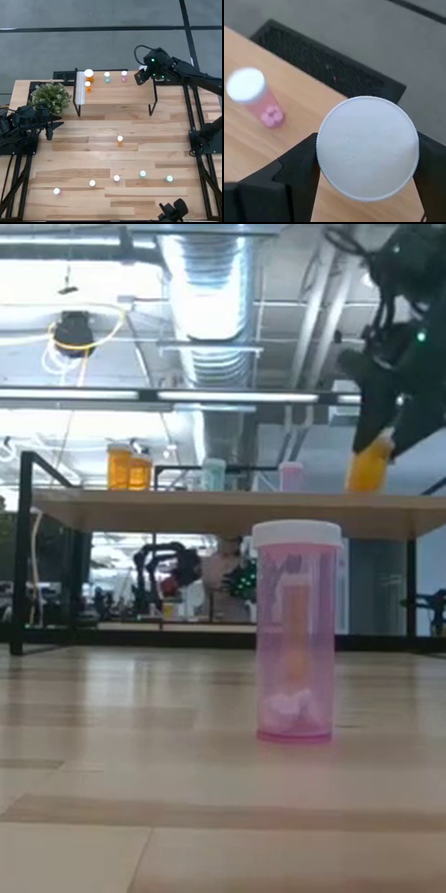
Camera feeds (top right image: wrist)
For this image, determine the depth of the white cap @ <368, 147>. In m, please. 0.089 meters
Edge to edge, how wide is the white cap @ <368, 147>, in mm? 44 millimeters
